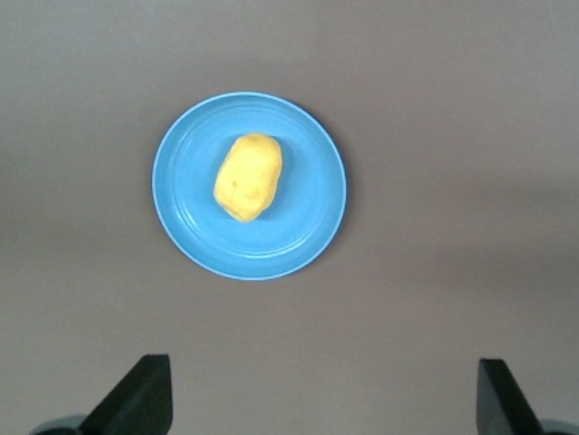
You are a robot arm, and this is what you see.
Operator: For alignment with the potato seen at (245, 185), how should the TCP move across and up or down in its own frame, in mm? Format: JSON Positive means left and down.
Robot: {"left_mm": 101, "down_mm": -15}
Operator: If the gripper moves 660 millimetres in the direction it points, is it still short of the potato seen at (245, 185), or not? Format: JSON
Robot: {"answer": false}
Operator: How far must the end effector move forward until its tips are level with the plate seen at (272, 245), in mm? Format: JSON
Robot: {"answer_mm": 395}
